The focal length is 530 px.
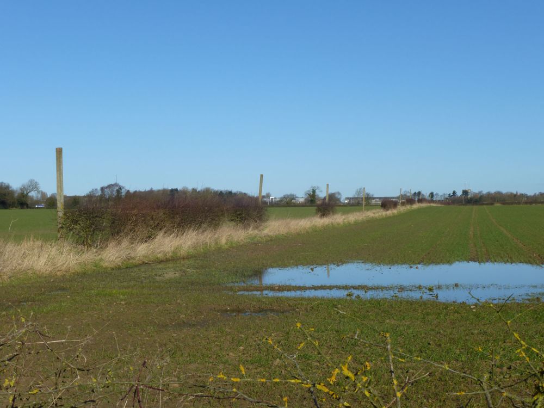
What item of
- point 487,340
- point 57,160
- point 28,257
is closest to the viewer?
point 487,340

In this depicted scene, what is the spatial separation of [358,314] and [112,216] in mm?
13161

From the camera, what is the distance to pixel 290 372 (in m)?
2.65

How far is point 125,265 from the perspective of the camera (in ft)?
60.0

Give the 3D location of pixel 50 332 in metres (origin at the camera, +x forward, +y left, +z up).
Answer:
(8.36, 3.50, -2.03)

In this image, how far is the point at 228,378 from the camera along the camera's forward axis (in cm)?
557

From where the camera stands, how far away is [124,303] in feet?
36.8

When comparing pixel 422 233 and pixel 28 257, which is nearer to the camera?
pixel 28 257

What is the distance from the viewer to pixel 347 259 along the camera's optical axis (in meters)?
20.4

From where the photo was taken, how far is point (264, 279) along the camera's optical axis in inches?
611

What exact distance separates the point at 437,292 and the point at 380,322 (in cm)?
439

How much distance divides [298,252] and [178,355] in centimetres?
1600

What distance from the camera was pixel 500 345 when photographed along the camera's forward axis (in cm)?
735

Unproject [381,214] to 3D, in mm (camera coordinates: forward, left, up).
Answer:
(64688, -13368, -1233)

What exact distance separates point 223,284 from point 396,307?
534cm

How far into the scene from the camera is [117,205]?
20859mm

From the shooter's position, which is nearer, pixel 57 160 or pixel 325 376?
pixel 325 376

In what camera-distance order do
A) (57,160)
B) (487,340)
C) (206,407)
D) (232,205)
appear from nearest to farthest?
(206,407) → (487,340) → (57,160) → (232,205)

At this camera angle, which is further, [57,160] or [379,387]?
[57,160]

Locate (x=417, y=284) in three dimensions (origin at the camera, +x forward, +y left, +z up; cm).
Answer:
(1430, -394, -217)

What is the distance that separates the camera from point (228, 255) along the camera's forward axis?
21547mm

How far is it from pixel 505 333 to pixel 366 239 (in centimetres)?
2112

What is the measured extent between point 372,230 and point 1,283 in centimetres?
2664
